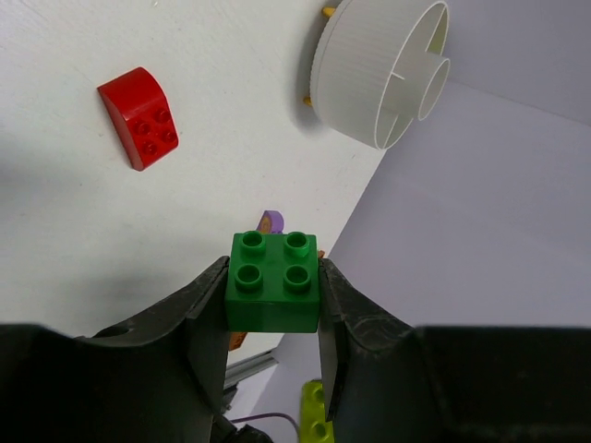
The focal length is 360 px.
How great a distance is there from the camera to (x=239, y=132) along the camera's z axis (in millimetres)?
337

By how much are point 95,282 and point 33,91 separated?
0.492 ft

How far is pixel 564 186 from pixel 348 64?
1.980 ft

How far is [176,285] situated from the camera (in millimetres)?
372

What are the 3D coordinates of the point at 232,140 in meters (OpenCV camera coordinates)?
(-0.052, -0.077, 0.333)

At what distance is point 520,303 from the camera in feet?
2.266

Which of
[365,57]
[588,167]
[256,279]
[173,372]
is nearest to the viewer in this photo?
[173,372]

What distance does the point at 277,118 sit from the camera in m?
0.375

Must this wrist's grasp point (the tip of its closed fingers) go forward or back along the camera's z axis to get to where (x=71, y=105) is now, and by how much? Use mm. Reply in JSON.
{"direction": "forward", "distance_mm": 53}

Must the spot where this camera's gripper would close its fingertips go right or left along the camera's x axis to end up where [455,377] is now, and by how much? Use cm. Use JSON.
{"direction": "right", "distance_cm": 2.0}

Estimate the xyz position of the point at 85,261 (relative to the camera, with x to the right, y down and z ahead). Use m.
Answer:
(-0.148, 0.027, 0.263)

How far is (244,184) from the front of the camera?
38.4 cm

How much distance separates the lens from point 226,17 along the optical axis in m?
0.260

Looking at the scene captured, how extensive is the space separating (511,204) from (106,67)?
0.751m

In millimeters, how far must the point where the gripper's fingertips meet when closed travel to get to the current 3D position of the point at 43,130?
154

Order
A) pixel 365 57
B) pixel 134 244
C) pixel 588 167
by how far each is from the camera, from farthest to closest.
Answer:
pixel 588 167, pixel 365 57, pixel 134 244

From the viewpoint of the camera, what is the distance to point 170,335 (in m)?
0.071

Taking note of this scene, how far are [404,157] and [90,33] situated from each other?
71.1 centimetres

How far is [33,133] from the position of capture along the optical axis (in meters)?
0.193

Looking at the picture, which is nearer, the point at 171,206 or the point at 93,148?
the point at 93,148

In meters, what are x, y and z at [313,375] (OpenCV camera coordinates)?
(0.056, 0.339, 0.815)

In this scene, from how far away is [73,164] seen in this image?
22.0cm

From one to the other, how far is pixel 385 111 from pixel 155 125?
250mm

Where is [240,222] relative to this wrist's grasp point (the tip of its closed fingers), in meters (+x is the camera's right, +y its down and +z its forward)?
(-0.050, -0.019, 0.268)

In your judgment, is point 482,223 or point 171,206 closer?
point 171,206

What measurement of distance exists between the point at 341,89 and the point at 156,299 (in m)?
0.269

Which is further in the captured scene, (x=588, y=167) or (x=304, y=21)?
(x=588, y=167)
